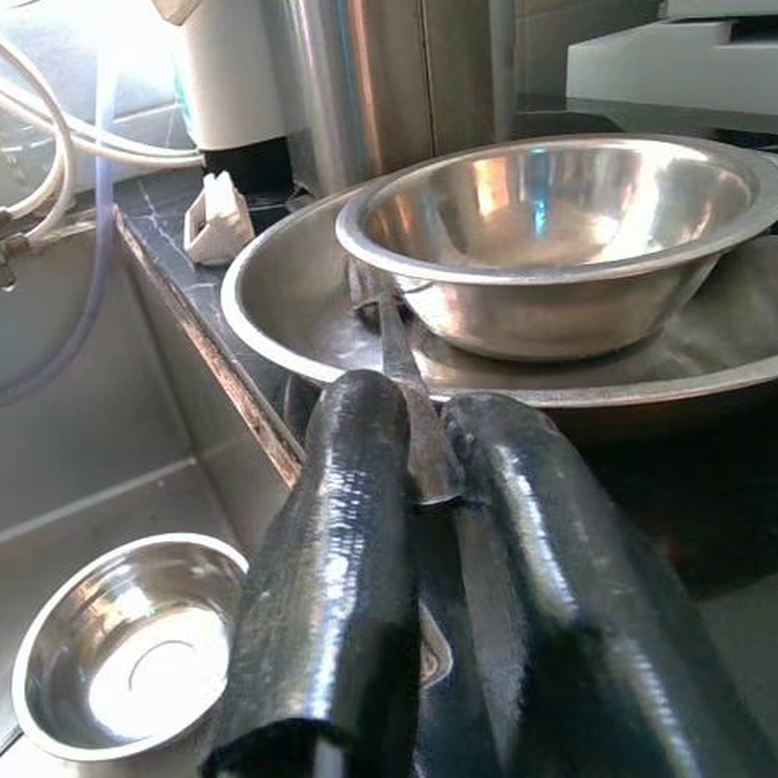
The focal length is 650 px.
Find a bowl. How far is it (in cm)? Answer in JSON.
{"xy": [550, 250], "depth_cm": 21.3}
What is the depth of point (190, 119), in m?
0.382
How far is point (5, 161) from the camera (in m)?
0.411
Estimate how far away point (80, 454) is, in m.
0.490
